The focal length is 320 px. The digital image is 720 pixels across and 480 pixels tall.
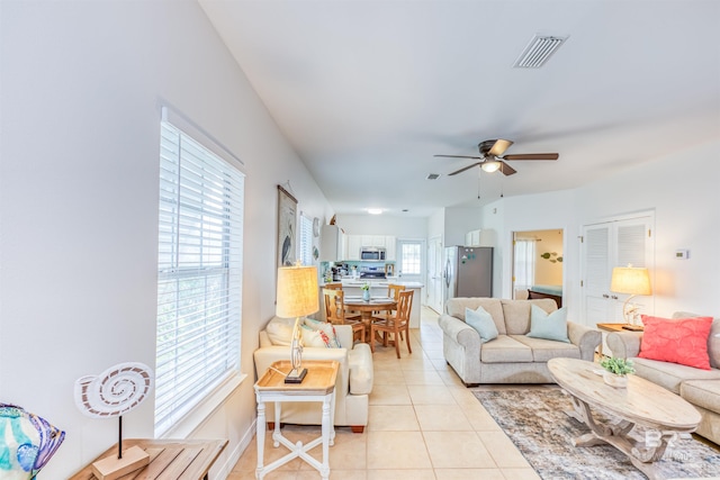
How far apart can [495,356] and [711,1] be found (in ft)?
10.1

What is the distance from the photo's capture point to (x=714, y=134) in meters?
3.14

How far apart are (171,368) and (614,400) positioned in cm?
272

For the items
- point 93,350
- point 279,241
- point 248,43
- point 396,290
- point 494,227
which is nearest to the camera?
point 93,350

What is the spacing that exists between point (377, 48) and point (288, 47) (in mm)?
536

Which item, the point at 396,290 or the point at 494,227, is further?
the point at 494,227

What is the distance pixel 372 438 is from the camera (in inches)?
98.3

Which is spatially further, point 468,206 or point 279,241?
point 468,206

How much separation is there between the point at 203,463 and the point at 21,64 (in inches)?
49.2

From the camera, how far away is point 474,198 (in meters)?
6.60

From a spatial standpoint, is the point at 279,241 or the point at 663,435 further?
the point at 279,241

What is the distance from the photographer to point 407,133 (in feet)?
10.6

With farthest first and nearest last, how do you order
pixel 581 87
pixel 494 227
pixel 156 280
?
pixel 494 227
pixel 581 87
pixel 156 280

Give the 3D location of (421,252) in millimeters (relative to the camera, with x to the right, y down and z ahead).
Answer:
(1839, 371, 9586)

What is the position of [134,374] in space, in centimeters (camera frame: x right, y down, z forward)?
(-71, 42, 100)

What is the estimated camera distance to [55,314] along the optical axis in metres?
0.90

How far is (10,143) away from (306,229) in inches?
161

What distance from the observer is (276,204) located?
10.2 ft

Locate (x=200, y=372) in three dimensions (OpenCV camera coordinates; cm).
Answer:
(-89, 74, 179)

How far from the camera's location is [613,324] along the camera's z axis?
406 centimetres

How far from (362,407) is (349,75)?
2.51m

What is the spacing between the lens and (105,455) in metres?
1.05

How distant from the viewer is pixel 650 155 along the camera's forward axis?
3.82 metres
